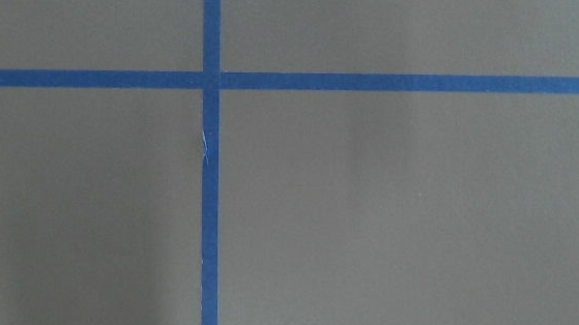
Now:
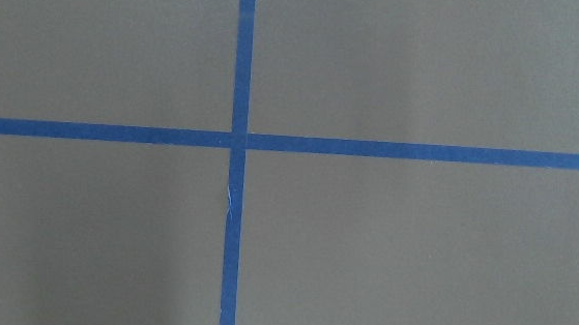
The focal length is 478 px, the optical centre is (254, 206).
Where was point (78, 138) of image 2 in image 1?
[39, 85]
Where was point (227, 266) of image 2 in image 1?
[206, 214]
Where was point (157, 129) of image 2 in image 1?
[123, 72]
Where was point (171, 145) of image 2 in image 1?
[139, 88]
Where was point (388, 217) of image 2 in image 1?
[374, 155]
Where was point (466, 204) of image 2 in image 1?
[457, 137]
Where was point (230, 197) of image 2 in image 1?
[205, 141]
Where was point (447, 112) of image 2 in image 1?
[434, 38]
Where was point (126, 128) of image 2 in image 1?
[90, 73]
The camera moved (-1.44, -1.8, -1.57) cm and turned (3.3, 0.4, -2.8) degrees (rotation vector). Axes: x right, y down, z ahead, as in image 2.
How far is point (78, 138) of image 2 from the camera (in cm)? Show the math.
Same point in image 1: (39, 85)
Lens distortion: small
Without the rotation = (39, 85) rotated by (-3.3, -0.4, 2.8) degrees = (43, 103)
Disparity in x = 43 - 78 = -35 px
Pixels from centre = 43 - 254 = -211 px
Depth = (focal length * move right - pixels from centre * move ahead) / disparity = (478 * (-1.44) - (-211) * (-1.57)) / (-35) = (-688.32 - 331.27) / (-35) = -1019.59 / (-35) = 29.1 cm
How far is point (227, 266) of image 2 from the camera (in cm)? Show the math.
Same point in image 1: (206, 214)
Lens distortion: small
Without the rotation = (206, 214) rotated by (-3.3, -0.4, 2.8) degrees = (201, 239)
Disparity in y = 239 - 266 = -27 px
Pixels from centre = 239 - 206 = 33 px
Depth = (focal length * move down - pixels from centre * move ahead) / disparity = (478 * (-1.8) - 33 * (-1.57)) / (-27) = (-860.4 - (-51.81)) / (-27) = -808.59 / (-27) = 29.9 cm
